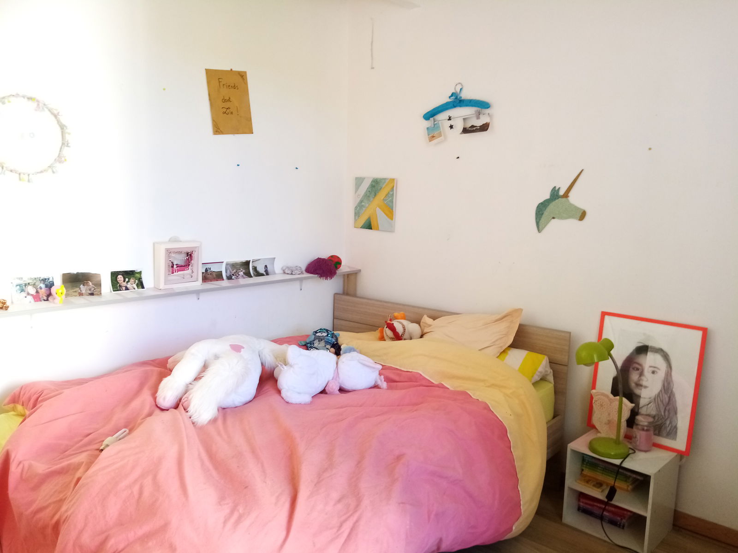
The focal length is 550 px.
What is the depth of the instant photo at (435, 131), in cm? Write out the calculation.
Edge pixels: (435, 121), (435, 142)
Actual span ≈ 11.3 cm
Span in pixels = 142 − 121 = 21 px
Distance from the camera = focal length × actual span / span in pixels = 550 × 11.3 / 21 = 296.0 cm
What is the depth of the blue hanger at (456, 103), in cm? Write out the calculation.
Edge pixels: (422, 117), (490, 104)
Actual span ≈ 34.6 cm
Span in pixels = √((490 − 422)² + (117 − 104)²) = 69 px
Distance from the camera = focal length × actual span / span in pixels = 550 × 34.6 / 69 = 275.8 cm
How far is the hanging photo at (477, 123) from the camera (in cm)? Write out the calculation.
Edge pixels: (462, 122), (490, 122)
Actual span ≈ 13.5 cm
Span in pixels = 490 − 462 = 28 px
Distance from the camera = focal length × actual span / span in pixels = 550 × 13.5 / 28 = 265.2 cm
